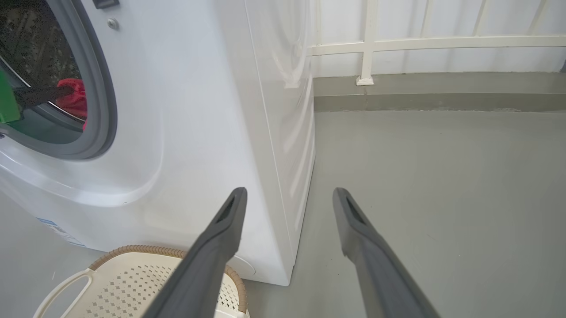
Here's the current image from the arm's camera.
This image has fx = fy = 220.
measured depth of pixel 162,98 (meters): 0.172
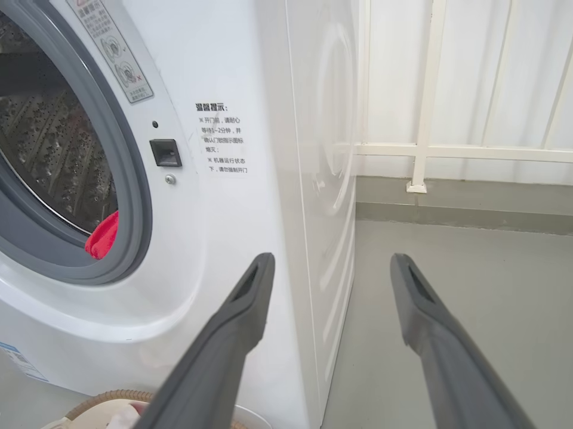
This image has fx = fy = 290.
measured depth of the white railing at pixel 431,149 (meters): 0.856
